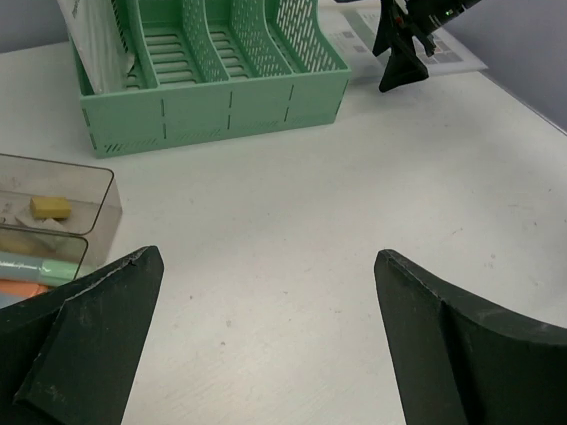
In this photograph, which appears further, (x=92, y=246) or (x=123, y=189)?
(x=123, y=189)

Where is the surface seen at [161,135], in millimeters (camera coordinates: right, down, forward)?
(-147, -93, 471)

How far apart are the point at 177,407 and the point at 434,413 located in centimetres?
28.9

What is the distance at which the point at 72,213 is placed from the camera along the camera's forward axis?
41.3cm

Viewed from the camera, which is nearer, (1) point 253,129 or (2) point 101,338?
(2) point 101,338

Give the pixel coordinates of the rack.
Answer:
(208,79)

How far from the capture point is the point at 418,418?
103 millimetres

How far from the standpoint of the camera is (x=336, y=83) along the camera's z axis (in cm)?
51.1

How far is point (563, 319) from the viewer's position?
0.445m

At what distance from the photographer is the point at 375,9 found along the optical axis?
2.644 feet

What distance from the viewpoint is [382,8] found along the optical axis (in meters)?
0.563

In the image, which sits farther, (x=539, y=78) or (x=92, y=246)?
(x=539, y=78)

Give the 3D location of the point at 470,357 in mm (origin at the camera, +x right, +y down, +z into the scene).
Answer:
(36, 28, 75)

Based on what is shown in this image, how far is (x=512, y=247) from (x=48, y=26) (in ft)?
2.326

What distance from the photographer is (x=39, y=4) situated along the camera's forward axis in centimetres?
53.6

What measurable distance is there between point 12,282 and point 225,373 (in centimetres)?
20.5

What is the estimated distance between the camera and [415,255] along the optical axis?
460 millimetres

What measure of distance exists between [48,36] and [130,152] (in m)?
0.268
